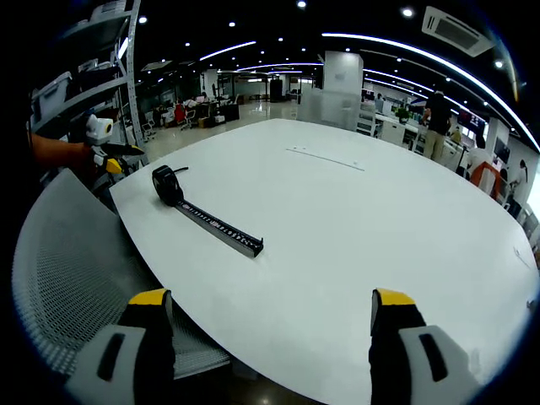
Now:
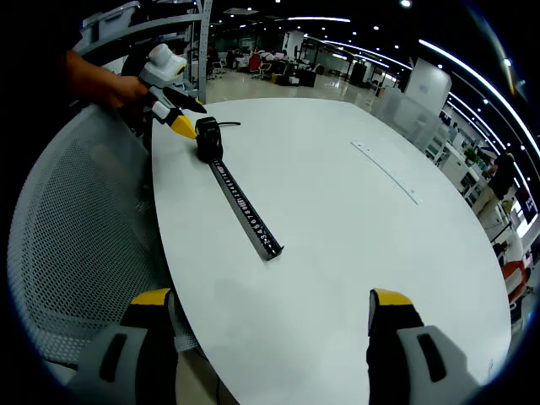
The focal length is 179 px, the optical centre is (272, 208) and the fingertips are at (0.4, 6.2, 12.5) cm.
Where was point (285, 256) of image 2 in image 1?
[267, 248]
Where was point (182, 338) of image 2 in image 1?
[209, 353]
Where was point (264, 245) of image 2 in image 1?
[246, 245]
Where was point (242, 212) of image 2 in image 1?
[217, 229]
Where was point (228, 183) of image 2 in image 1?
[197, 214]
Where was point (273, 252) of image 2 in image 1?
[256, 247]
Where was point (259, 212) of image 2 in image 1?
[231, 225]
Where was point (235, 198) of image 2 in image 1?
[208, 222]
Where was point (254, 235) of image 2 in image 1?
[234, 242]
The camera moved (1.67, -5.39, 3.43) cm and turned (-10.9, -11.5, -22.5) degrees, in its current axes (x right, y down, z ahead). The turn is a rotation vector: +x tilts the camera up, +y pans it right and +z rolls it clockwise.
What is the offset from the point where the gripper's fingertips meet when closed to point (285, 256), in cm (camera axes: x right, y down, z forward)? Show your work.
Same point in image 1: (267, 248)
Lens distortion: small
With the camera's turn undone = (267, 248) rotated by (10.9, 11.5, 22.5) degrees = (294, 216)
Shift in y = 216 - 256 = -40 px
Pixels from centre = 216 - 208 = 8 px
Depth = (focal length · move down - pixels from centre · move ahead) / shift = (179 · (-5.39) - 8 · 3.43) / (-40) = (-964.81 - 27.44) / (-40) = -992.25 / (-40) = 24.8 cm
Right of the camera ≈ 1.9 cm
Down from the camera ≈ 6.8 cm
Offset = (right, down, depth) - fingertips = (1.9, 6.8, 24.8) - (0.4, 6.2, 12.5) = (1.5, 0.6, 12.3) cm
Between the fingers? no
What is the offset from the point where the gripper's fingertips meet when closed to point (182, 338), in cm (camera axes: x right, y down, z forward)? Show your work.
Same point in image 1: (209, 353)
Lens distortion: too large to triangulate
Depth ≈ 15.0 cm
Right of the camera ≈ -10.7 cm
Down from the camera ≈ 15.4 cm
Offset = (right, down, depth) - fingertips = (-10.7, 15.4, 15.0) - (0.4, 6.2, 12.5) = (-11.1, 9.2, 2.5) cm
Between the fingers? no
